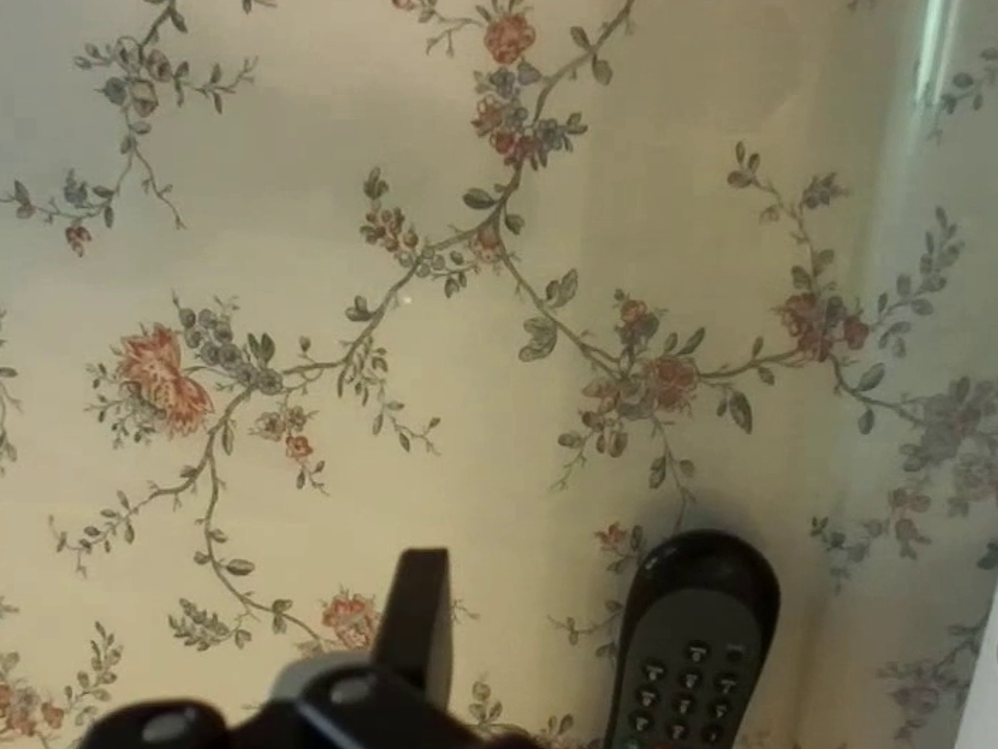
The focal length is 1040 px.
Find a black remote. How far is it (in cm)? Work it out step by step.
Pixel: (701, 610)
Edges: (619, 653), (749, 697)
Span in the image = sqrt((749 - 619)^2 + (697 - 653)^2) = 137 px
True span: about 4.6 cm
Depth = focal length * true span / span in the image = 1040 * 4.6 / 137 = 34.9 cm
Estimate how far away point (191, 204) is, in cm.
33.6
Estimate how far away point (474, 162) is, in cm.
32.9
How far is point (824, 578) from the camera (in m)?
0.369
